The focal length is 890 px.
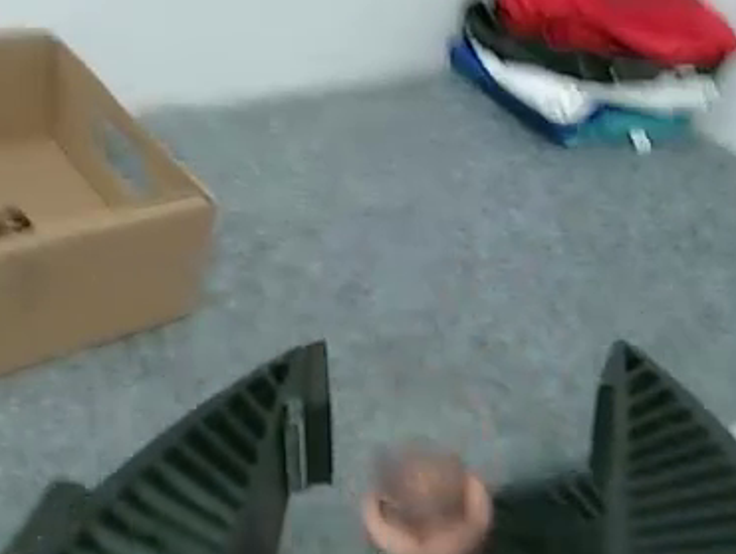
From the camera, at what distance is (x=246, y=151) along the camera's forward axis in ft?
1.875

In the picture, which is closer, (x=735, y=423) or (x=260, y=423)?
(x=260, y=423)

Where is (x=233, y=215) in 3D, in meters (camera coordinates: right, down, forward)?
(-0.077, -0.035, 0.510)

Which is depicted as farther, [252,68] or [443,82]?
[443,82]

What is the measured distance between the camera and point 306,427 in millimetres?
117

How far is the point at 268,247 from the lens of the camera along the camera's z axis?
1.615 feet

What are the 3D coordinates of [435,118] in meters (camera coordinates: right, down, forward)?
(0.051, -0.119, 0.663)

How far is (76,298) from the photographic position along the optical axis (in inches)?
14.90

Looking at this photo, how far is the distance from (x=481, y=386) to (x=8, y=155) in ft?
0.971

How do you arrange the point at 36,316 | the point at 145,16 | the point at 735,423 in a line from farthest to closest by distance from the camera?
the point at 145,16 > the point at 735,423 > the point at 36,316

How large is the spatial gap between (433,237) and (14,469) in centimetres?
26.9

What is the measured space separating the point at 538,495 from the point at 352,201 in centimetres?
38.4

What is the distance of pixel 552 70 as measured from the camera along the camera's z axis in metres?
0.655

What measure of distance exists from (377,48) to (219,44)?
142 millimetres

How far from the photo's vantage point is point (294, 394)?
0.377 ft

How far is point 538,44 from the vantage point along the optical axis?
66.7cm

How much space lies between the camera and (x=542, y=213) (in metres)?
0.580

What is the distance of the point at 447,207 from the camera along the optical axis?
56.1 centimetres

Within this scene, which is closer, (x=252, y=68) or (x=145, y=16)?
(x=145, y=16)

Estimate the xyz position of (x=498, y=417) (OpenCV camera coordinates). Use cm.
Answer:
(6.1, 6.5, 42.0)

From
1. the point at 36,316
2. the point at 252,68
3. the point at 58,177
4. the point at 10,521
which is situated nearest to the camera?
the point at 10,521

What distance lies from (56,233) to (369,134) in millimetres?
306

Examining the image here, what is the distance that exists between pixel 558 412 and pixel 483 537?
0.961ft
